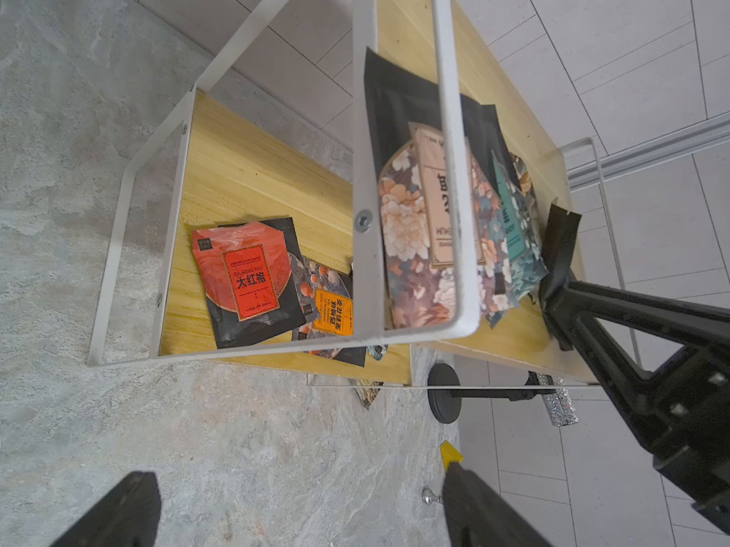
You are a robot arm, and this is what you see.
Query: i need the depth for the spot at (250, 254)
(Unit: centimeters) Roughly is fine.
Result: 27 cm.
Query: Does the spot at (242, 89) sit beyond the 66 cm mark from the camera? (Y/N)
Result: N.
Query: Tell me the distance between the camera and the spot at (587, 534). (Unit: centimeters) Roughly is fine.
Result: 69 cm.
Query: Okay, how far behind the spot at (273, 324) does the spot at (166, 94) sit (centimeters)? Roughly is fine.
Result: 14 cm.
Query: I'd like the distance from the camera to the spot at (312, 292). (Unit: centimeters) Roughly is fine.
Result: 31 cm.
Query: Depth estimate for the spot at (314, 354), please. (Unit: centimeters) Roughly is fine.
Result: 31 cm.
